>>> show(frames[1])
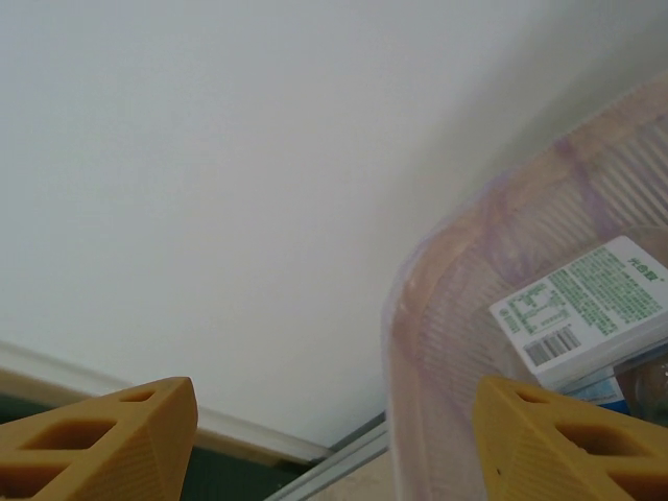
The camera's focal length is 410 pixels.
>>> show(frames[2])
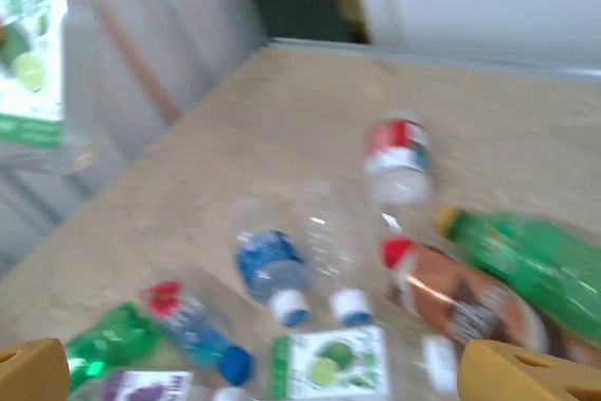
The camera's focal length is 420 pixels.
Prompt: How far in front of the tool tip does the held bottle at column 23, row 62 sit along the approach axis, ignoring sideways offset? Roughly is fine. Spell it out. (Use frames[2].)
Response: nineteen centimetres

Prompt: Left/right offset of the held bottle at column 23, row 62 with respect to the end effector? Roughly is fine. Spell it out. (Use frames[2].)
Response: left: fourteen centimetres

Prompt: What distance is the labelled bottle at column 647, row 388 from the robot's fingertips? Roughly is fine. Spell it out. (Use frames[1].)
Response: twenty-five centimetres

